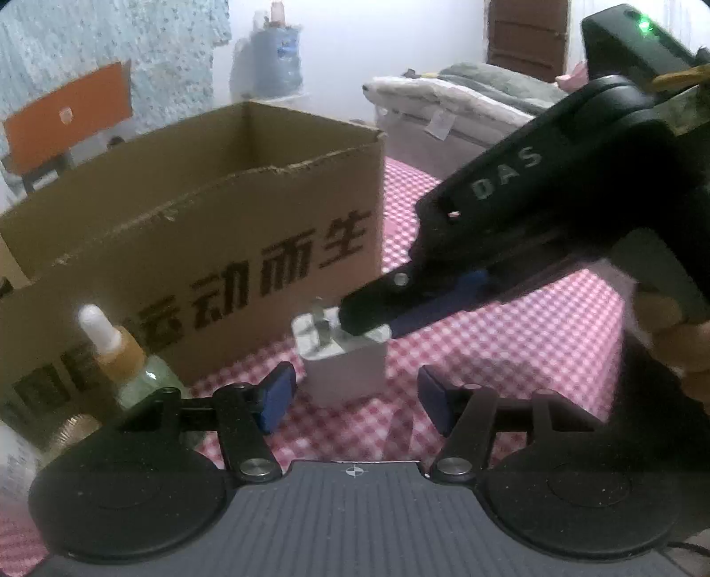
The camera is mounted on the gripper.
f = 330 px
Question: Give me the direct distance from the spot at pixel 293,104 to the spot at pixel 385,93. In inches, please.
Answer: Roughly 41.6 inches.

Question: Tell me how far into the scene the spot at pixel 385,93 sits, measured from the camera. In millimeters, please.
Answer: Somewhere near 648 millimeters.

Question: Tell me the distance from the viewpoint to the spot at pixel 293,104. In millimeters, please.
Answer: Maybe 1482 millimeters.

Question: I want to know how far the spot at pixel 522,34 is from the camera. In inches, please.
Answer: Roughly 75.4 inches.

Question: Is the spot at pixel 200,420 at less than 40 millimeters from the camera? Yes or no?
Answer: No.

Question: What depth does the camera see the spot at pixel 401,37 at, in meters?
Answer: Close to 1.769 meters.

